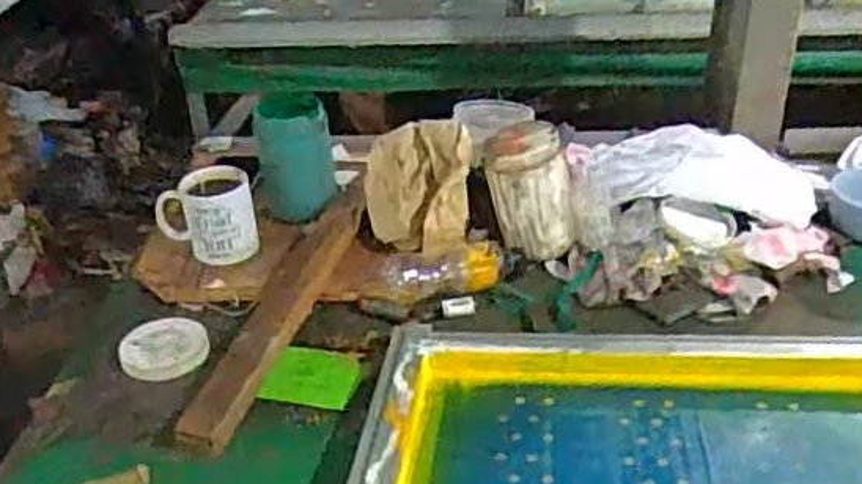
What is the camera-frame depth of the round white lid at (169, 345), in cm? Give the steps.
Edge pixels: (117, 350), (210, 350)
Physical span across the line of sight ≈ 10.0 cm
Apparent span = 210 − 117 = 93 px
Focal length ≈ 920 px
Distance from the camera = focal length × physical span / apparent span = 920 × 10.0 / 93 = 98.9 cm
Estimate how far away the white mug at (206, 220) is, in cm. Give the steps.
Edge pixels: (154, 215), (255, 216)
Physical span across the line of sight ≈ 12.4 cm
Apparent span = √((255 − 154)² + (216 − 215)²) = 101 px
Distance from the camera = focal length × physical span / apparent span = 920 × 12.4 / 101 = 113.0 cm
